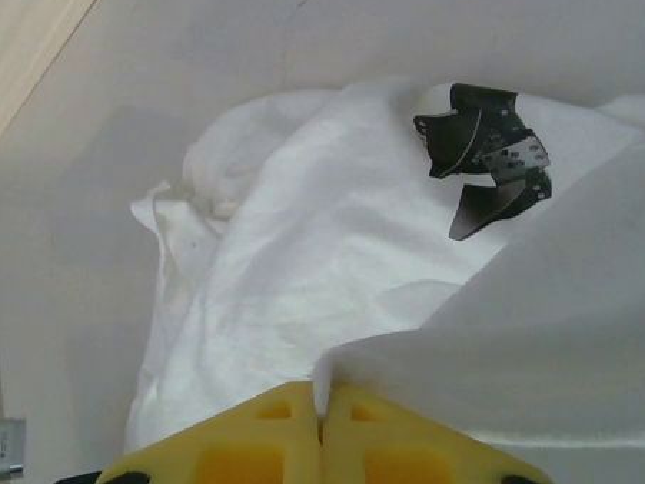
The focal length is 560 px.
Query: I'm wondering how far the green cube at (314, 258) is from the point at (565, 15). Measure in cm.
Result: green cube not visible
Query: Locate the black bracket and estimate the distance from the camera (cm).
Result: (484, 153), 27.1 centimetres
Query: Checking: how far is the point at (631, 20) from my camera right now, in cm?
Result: 25.8
